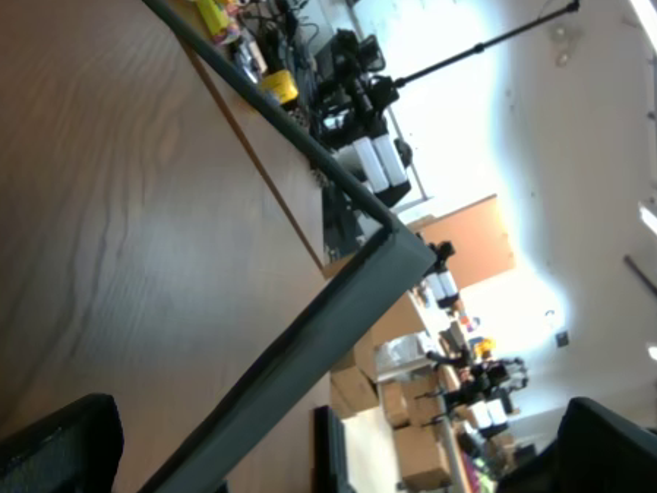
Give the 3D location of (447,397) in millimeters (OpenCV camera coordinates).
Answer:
(500, 636, 1988)

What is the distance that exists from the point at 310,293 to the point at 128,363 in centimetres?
54.0

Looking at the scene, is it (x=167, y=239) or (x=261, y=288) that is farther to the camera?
(x=261, y=288)

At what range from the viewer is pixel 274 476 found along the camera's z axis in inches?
20.27

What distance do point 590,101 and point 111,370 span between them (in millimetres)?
4285

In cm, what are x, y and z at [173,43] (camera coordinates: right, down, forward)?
(-22.5, -29.5, 69.3)

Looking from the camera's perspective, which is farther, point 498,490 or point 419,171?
point 419,171

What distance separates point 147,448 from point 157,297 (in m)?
0.13

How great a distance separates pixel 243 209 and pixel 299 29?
1293 millimetres

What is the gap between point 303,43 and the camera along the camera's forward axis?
167.2cm

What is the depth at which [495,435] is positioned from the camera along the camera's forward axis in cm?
207.9

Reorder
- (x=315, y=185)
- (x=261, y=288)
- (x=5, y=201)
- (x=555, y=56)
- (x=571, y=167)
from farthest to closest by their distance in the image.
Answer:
(x=571, y=167) → (x=555, y=56) → (x=315, y=185) → (x=261, y=288) → (x=5, y=201)

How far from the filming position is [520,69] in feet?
12.23

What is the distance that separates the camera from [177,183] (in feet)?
1.80

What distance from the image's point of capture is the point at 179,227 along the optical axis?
51.6cm

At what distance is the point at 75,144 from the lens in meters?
0.40

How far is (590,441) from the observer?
82 mm

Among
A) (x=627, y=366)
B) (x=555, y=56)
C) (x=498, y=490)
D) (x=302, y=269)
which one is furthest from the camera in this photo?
(x=627, y=366)

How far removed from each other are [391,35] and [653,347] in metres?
3.91

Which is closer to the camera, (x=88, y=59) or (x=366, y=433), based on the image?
(x=88, y=59)

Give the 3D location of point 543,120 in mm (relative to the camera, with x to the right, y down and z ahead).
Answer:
(1766, -1033, 3873)

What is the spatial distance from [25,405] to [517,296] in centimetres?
491.3

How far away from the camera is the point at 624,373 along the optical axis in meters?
4.89
